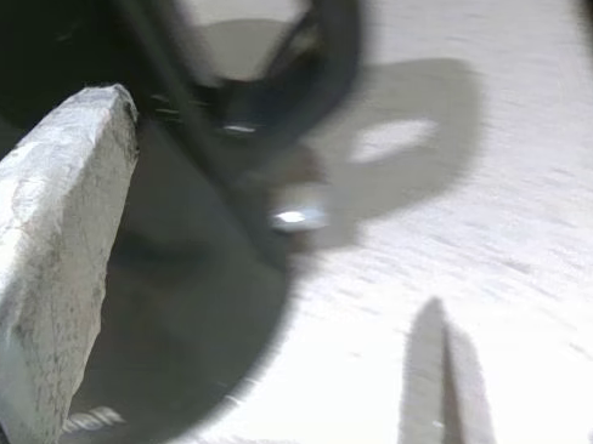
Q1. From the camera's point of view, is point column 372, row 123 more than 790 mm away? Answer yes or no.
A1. no

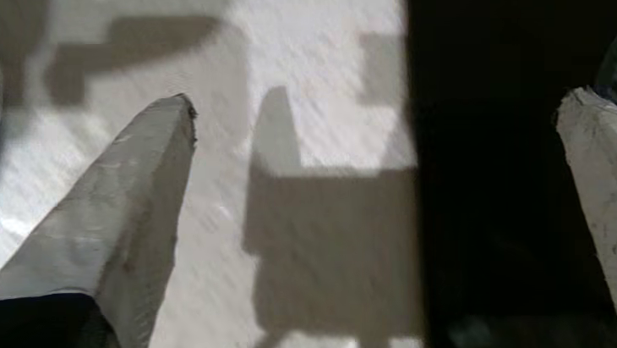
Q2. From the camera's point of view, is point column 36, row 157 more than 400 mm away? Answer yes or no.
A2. no

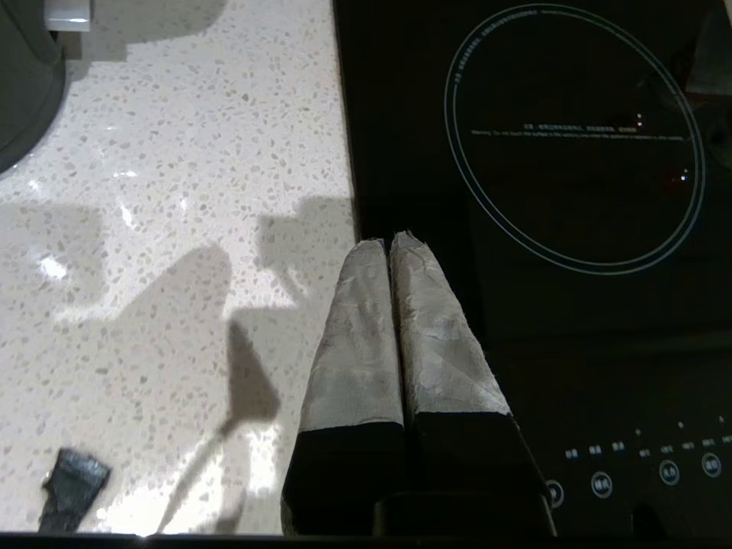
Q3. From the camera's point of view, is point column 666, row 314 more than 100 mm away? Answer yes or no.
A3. yes

